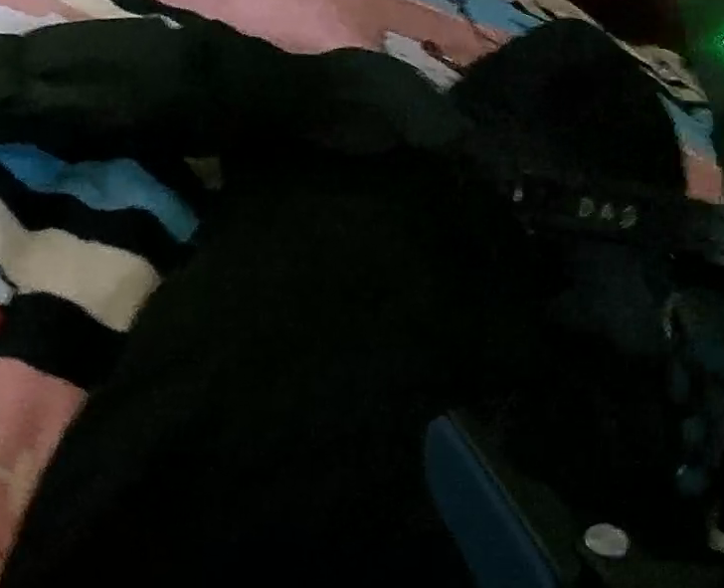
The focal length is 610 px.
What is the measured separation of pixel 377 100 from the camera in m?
0.424

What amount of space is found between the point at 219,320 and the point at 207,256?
4.6 centimetres

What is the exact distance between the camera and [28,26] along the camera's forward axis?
40.9 centimetres

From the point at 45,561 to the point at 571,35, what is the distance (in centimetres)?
63.1

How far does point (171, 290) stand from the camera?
255mm

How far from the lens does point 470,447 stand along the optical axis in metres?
0.105

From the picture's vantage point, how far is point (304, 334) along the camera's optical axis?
263 mm

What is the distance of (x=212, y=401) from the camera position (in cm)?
21.9

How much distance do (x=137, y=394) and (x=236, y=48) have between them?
0.783 ft

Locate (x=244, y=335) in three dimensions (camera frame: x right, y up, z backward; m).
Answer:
(-0.048, -0.017, -0.249)

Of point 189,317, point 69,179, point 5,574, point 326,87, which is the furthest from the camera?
point 326,87

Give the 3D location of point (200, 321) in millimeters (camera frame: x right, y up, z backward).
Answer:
(-67, -12, -246)

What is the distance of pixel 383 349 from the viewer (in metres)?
0.274

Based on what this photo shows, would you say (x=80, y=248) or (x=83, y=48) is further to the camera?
(x=83, y=48)

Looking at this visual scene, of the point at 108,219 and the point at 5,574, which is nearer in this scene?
the point at 5,574

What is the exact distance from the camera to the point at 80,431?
19.5 cm

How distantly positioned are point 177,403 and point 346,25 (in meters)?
0.637

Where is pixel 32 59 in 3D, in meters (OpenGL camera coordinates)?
(-0.197, 0.145, -0.313)

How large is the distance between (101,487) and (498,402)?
0.584ft

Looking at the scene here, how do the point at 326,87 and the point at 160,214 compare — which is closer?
the point at 160,214

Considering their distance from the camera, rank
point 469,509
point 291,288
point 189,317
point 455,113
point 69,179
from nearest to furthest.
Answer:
point 469,509 → point 189,317 → point 291,288 → point 69,179 → point 455,113

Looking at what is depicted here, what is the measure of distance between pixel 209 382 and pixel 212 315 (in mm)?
37

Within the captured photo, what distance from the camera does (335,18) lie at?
715 millimetres
